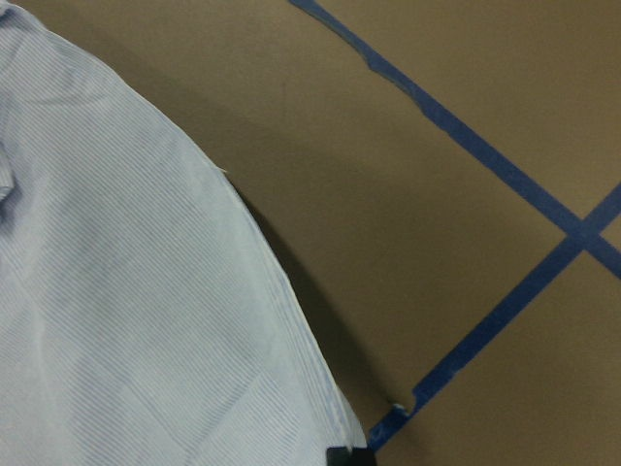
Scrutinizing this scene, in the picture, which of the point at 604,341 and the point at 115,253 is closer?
the point at 604,341

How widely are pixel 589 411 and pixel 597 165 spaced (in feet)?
0.399

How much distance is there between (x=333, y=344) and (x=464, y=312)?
0.073 m

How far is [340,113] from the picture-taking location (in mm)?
259

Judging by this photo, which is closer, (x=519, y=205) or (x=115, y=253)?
(x=519, y=205)

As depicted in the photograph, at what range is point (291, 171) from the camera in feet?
0.868

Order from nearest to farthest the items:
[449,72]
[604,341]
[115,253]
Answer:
1. [604,341]
2. [449,72]
3. [115,253]

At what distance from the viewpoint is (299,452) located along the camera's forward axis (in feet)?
0.701

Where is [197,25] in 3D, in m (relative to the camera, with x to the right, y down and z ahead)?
(-0.073, -0.131, 0.286)

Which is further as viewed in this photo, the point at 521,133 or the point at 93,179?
the point at 93,179

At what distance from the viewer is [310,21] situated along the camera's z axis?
267 millimetres

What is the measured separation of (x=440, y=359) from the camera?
0.238 meters

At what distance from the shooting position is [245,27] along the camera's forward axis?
277 millimetres

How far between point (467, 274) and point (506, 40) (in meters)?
0.126

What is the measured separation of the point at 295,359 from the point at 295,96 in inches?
5.95

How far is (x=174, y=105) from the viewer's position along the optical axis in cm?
28.6

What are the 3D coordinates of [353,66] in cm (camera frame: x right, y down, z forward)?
(2.4, -9.5, 25.8)

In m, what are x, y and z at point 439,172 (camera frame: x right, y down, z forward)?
(0.069, -0.032, 0.244)

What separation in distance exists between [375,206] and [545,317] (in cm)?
10.4

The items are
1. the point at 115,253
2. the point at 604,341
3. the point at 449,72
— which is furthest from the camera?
the point at 115,253

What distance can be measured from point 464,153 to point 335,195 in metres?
0.073

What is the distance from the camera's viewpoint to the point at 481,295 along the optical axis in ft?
0.769

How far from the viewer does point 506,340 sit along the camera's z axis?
0.230 m
